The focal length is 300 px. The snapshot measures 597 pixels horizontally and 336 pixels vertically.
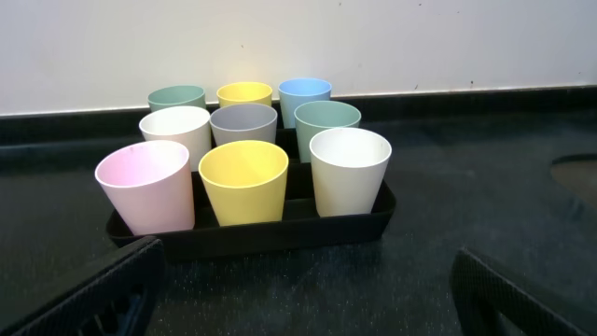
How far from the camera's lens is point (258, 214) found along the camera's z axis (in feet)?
0.838

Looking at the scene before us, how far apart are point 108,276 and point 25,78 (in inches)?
19.94

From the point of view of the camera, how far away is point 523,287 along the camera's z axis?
0.219 feet

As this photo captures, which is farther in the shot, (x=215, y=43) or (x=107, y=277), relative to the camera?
(x=215, y=43)

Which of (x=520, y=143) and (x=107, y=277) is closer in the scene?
(x=107, y=277)

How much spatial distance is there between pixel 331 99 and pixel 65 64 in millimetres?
391

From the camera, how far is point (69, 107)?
0.458 metres

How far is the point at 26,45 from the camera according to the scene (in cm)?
40.7

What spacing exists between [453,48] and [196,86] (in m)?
0.399

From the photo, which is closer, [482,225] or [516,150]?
[482,225]

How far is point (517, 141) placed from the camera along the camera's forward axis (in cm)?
47.0

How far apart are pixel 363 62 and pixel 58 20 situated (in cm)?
42.6

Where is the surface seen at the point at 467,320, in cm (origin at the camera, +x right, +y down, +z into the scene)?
(4.8, 4.1, 8.2)

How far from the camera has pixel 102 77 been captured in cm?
43.8

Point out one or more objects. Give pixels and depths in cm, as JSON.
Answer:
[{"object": "black tray", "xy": [373, 219], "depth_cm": 26.9}]

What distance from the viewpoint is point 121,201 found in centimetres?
24.0

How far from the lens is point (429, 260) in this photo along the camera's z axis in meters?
0.275

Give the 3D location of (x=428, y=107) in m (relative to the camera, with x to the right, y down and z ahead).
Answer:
(0.232, -0.104, 0.512)
